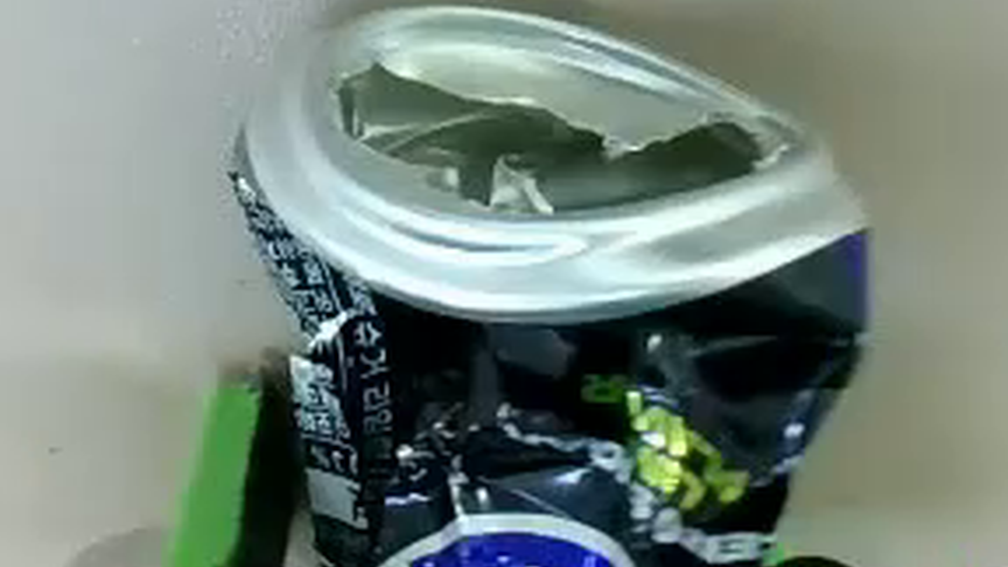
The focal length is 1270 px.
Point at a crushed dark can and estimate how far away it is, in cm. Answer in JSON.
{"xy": [568, 267], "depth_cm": 10.9}
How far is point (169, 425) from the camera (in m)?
0.162
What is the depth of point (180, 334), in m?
0.158
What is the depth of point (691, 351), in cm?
11.1
